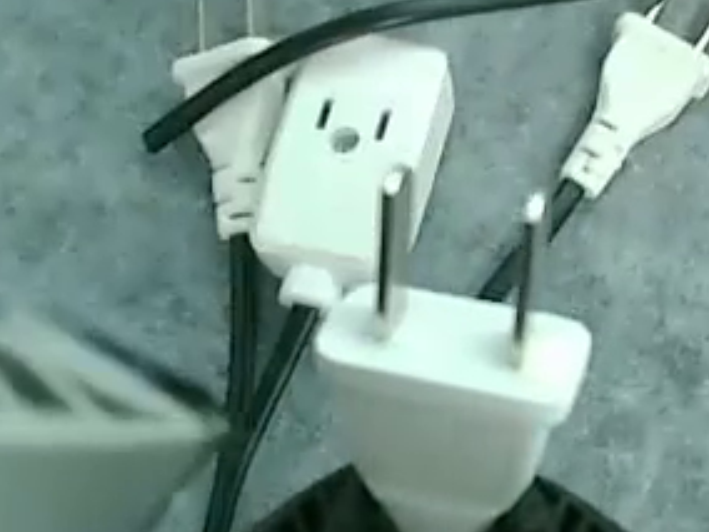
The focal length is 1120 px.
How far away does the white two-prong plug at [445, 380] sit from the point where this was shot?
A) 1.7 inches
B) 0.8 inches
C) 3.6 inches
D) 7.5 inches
C
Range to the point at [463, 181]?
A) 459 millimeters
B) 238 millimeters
B
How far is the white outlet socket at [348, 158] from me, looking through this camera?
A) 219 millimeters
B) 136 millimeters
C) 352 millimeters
A
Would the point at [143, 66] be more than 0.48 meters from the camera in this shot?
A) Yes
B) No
B
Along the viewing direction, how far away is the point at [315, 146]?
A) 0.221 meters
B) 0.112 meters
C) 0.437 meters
A
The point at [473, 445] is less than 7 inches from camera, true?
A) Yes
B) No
A
